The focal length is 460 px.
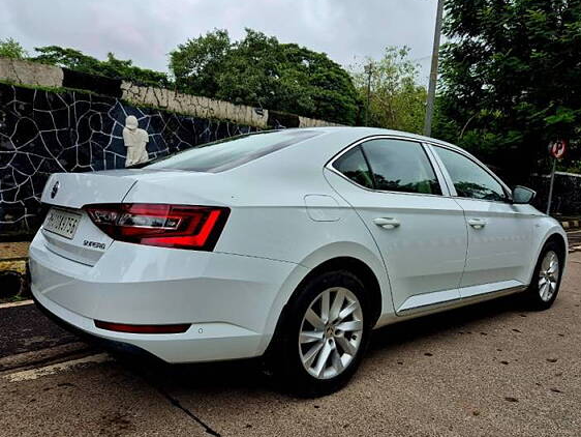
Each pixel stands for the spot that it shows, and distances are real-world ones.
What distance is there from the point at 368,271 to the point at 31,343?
2.23 meters

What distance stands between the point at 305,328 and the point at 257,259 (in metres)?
0.50

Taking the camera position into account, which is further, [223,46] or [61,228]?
[223,46]

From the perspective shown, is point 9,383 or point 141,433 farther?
point 9,383

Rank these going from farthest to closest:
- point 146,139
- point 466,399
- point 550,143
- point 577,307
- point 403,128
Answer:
point 403,128, point 550,143, point 146,139, point 577,307, point 466,399

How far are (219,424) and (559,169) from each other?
20.8 metres

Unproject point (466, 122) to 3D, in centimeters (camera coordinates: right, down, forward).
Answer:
(536, -291, 1389)

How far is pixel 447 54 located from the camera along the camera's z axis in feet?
47.3

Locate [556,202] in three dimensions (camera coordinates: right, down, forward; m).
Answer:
(9.84, -0.59, 16.81)

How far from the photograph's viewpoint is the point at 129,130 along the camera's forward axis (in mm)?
7046

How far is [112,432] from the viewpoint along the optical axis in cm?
196

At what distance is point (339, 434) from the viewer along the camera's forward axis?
1986mm

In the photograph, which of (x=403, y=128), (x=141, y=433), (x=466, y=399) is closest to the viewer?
(x=141, y=433)

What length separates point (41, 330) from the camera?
3.22 meters

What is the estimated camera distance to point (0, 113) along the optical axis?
596 cm

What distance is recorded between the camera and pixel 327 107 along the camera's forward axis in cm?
3494

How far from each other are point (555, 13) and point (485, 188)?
32.9 feet

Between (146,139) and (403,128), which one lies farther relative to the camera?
(403,128)

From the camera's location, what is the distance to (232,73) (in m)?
29.9

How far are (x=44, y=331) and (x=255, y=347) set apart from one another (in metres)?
1.96

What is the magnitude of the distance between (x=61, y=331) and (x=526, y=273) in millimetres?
3654

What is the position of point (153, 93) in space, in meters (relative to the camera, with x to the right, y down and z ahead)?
(-2.22, -2.03, 7.53)

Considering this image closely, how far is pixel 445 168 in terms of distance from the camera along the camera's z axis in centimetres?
317
